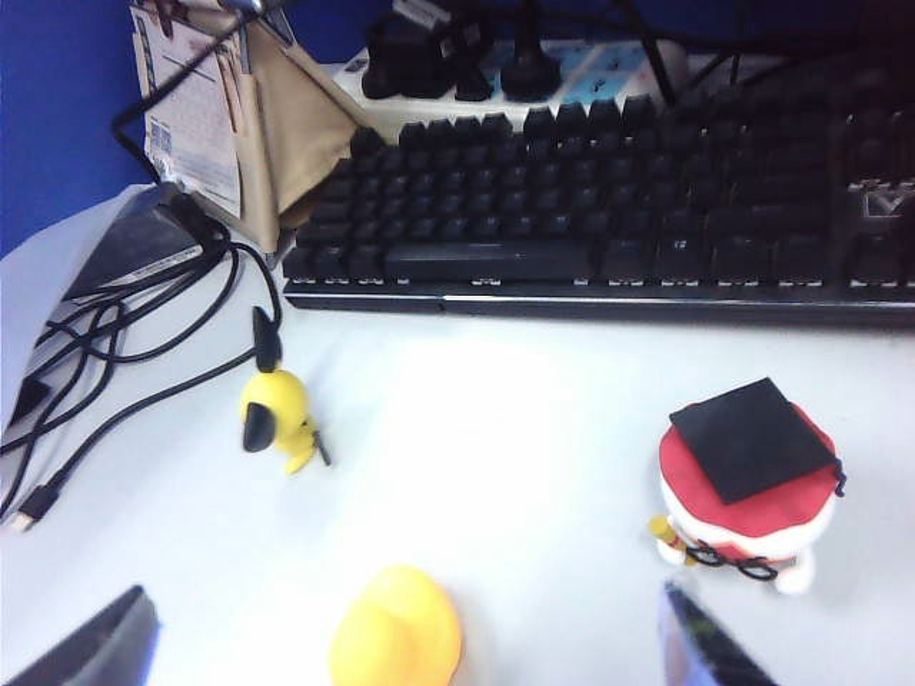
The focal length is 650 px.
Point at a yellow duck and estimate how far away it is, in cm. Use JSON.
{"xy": [398, 635], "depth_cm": 20.6}
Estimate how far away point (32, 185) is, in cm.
44.1
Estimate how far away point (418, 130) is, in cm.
41.2
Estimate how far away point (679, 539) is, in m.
0.217
